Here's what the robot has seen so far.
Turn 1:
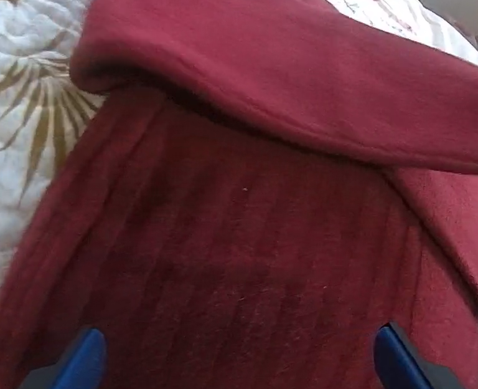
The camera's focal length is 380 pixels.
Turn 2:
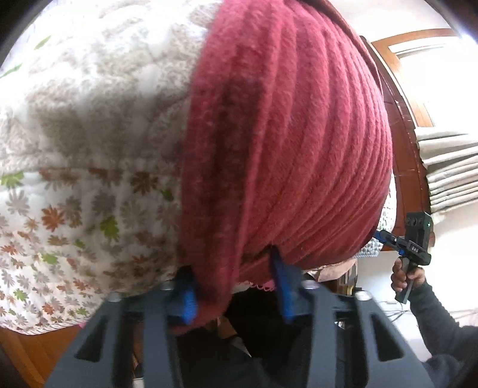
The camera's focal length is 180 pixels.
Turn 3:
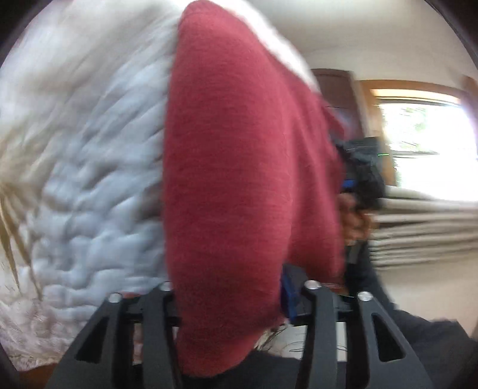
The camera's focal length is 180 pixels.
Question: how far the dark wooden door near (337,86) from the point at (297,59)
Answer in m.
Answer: 0.476

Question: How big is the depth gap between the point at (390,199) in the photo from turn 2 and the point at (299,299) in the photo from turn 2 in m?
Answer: 0.397

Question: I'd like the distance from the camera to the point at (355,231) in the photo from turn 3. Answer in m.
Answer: 0.252

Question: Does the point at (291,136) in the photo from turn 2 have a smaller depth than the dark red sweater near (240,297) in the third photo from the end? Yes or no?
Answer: Yes.

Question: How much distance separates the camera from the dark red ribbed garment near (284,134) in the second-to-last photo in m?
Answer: 0.071

